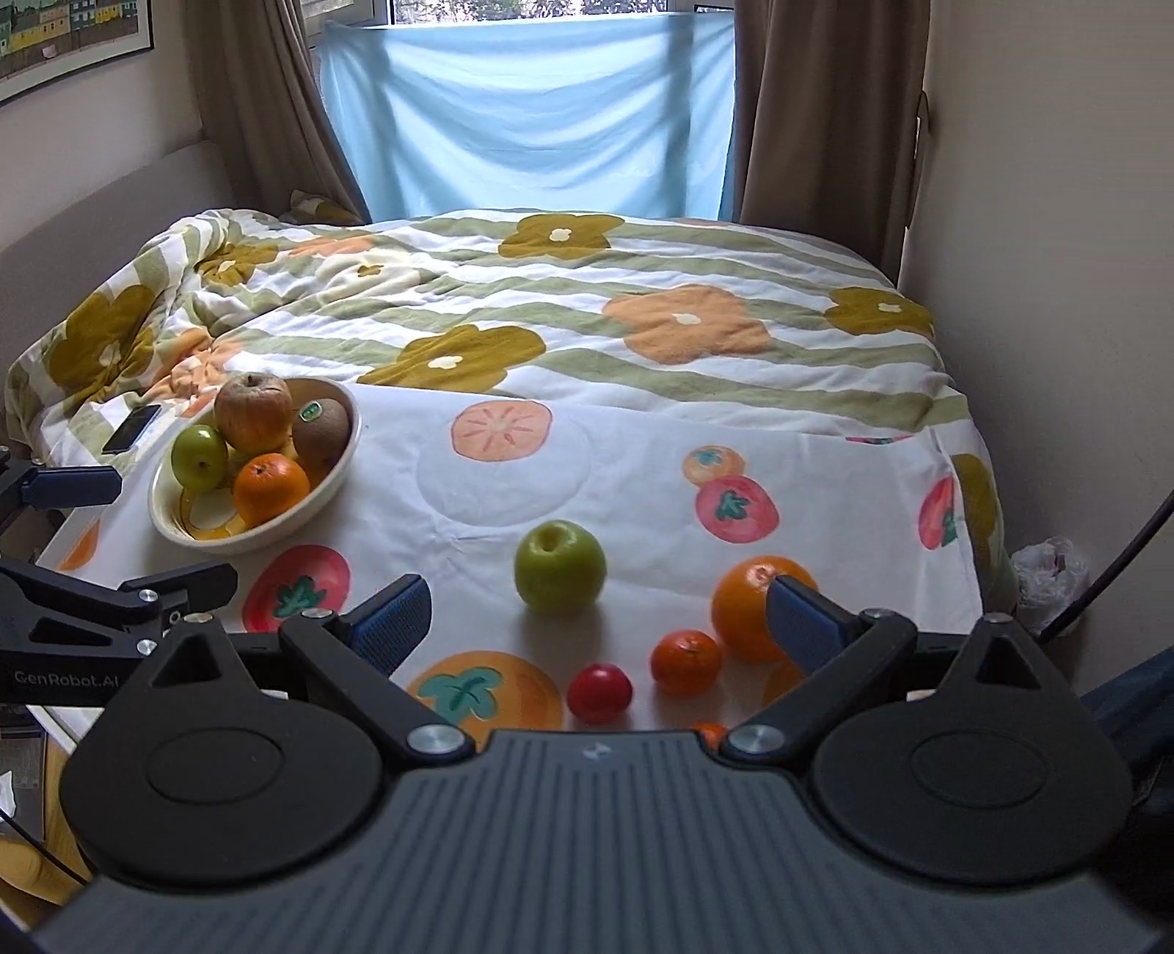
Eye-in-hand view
The camera is separated from the green apple at pixel (560,568) by twenty-nine centimetres.
For the green apple at pixel (560,568), the width is five centimetres.
